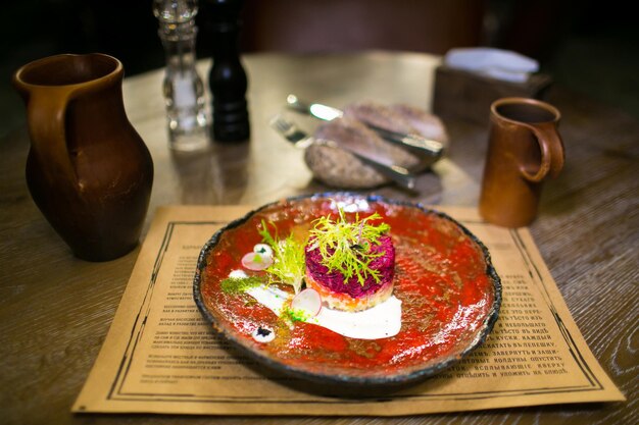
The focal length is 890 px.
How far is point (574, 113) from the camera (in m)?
1.252
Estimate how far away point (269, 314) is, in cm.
82.2
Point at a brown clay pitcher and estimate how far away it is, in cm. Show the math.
Location: (85, 154)
Endpoints: (60, 56), (111, 258)
Apparent size = sqrt((111 - 60)**2 + (258 - 56)**2) = 208 px
True size ~ 19.9 cm
Depth = focal length * true size / apparent size = 890 * 19.9 / 208 = 85.1 cm
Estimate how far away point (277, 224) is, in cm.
93.5
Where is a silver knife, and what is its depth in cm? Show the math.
Location: (386, 134)
Endpoints: (286, 99), (441, 152)
Apparent size = sqrt((441 - 286)**2 + (152 - 99)**2) = 164 px
True size ~ 19.8 cm
Depth = focal length * true size / apparent size = 890 * 19.8 / 164 = 107.5 cm
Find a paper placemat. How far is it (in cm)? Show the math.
Location: (228, 381)
Endpoints: (105, 340), (591, 353)
Apparent size = sqrt((591 - 105)**2 + (353 - 340)**2) = 486 px
True size ~ 43.0 cm
Depth = focal length * true size / apparent size = 890 * 43.0 / 486 = 78.7 cm
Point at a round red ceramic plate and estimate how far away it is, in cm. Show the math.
Location: (421, 282)
Endpoints: (194, 291), (500, 298)
Apparent size = sqrt((500 - 194)**2 + (298 - 291)**2) = 306 px
True size ~ 28.4 cm
Depth = focal length * true size / apparent size = 890 * 28.4 / 306 = 82.6 cm
